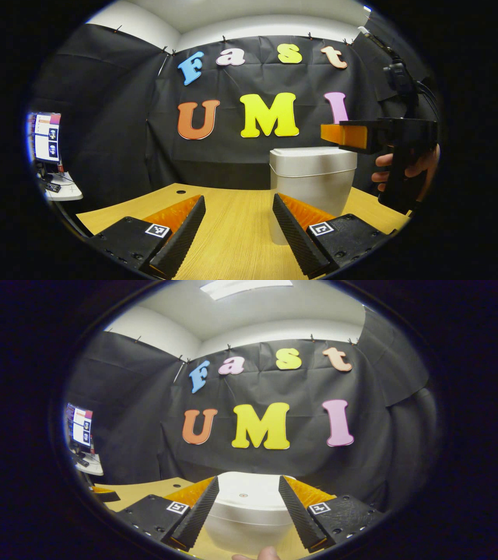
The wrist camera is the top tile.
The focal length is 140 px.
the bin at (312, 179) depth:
0.23 m
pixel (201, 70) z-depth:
0.82 m
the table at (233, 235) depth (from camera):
0.29 m
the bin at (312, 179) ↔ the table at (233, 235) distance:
0.28 m
